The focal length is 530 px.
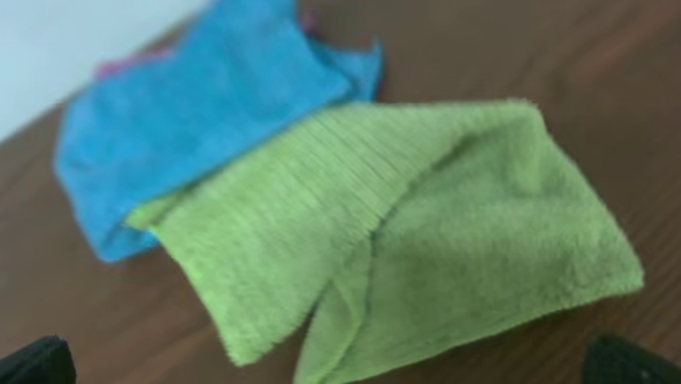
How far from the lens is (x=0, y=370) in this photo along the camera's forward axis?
7.7cm

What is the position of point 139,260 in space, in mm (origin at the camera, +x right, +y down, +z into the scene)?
(-128, 44, 329)

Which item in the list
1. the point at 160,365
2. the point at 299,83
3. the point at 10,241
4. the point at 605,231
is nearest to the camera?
the point at 605,231

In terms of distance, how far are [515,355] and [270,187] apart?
0.499 feet

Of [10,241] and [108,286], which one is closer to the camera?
[108,286]

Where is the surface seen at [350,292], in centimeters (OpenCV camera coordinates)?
(0.5, 4.9, 25.5)

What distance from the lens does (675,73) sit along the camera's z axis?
0.280 meters

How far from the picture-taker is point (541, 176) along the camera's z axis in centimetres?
25.3

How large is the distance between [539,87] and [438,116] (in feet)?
0.249

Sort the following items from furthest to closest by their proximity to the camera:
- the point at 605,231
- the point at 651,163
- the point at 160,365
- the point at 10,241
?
the point at 10,241, the point at 160,365, the point at 651,163, the point at 605,231

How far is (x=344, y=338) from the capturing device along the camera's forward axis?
244 mm

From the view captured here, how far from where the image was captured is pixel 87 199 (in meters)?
0.317

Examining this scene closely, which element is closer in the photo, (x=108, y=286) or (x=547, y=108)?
(x=547, y=108)

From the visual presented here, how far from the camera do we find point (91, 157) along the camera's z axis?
0.345 m

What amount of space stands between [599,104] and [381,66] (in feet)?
0.463

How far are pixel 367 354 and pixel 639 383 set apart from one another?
168mm

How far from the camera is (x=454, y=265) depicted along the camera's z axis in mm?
245

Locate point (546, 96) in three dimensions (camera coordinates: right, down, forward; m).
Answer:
(0.116, -0.054, 0.299)

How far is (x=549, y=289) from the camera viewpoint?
22.4 centimetres

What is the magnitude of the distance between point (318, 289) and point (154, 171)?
122 millimetres

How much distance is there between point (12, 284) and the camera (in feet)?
1.165

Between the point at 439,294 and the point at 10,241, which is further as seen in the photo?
the point at 10,241
